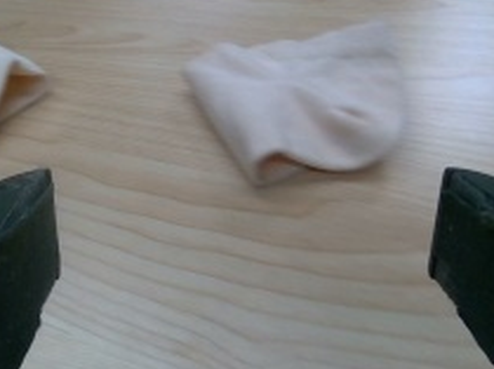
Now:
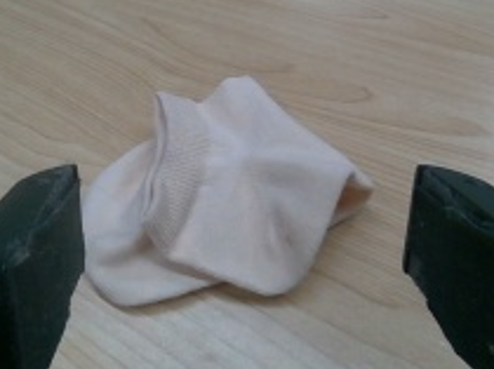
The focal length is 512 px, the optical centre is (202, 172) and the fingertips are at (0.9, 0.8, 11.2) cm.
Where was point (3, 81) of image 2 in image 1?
out of view
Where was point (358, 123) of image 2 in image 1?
[62, 47]
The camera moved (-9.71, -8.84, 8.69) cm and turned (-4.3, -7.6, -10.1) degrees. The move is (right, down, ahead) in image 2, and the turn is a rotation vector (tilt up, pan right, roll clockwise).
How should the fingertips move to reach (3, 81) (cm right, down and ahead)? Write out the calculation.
In image 1: out of view, so can't triangulate
Depth by eye ≈ 27.7 cm
Right of the camera = (x - centre x) × depth / focal length = (3 - 202) × 27.7 / 512 = -10.8 cm
Down from the camera = (y - centre y) × depth / focal length = (81 - 172) × 27.7 / 512 = -4.9 cm
Offset = (right, down, depth) - fingertips = (-10.8, -4.9, 27.7) - (0.9, 0.8, 11.2) = (-11.7, -5.7, 16.5) cm
Would the fingertips close on that exact spot? no
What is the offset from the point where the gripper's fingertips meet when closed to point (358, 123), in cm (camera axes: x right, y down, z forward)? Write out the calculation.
In image 1: (62, 47)
Lens distortion: small
With the camera's turn undone = (62, 47) rotated by (4.3, 7.6, 10.1) degrees = (157, -8)
Parallax in x = 157 - 358 = -201 px
Pixels from centre = 157 - 202 = -45 px
Depth = (focal length × move right - pixels from centre × move ahead) / parallax = (512 × (-9.71) - (-45) × 8.69) / (-201) = (-4971.52 - (-391.05)) / (-201) = -4580.47 / (-201) = 22.8 cm
Right of the camera = (x - centre x) × depth / focal length = (358 - 202) × 22.8 / 512 = 6.9 cm
Down from the camera = (y - centre y) × depth / focal length = (123 - 172) × 22.8 / 512 = -2.2 cm
Offset = (right, down, depth) - fingertips = (6.9, -2.2, 22.8) - (0.9, 0.8, 11.2) = (6.0, -3.0, 11.6) cm
Would the fingertips close on that exact spot? no
